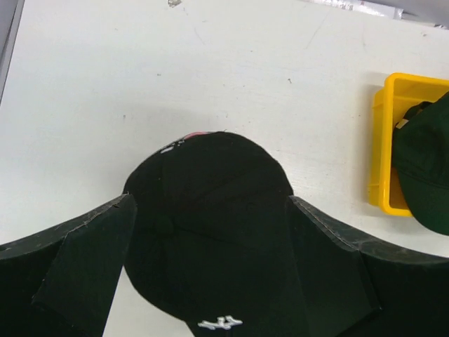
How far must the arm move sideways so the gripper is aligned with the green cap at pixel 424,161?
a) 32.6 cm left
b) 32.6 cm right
b
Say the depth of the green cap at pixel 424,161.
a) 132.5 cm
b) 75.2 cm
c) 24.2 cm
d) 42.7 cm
d
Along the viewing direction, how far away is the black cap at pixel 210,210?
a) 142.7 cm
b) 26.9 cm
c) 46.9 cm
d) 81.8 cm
b
